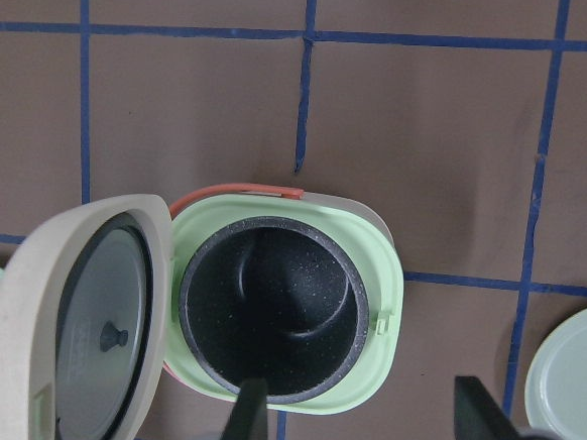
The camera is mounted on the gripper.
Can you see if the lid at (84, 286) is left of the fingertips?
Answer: yep
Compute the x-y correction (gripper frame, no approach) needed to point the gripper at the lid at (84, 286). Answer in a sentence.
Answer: The sideways and vertical offset from the gripper's axis to the lid at (84, 286) is 14.1 centimeters left and 2.1 centimeters up.
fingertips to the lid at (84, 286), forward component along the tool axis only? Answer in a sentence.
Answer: Depth-wise, along the approach, the lid at (84, 286) lies in front of the fingers by 9.2 centimeters.
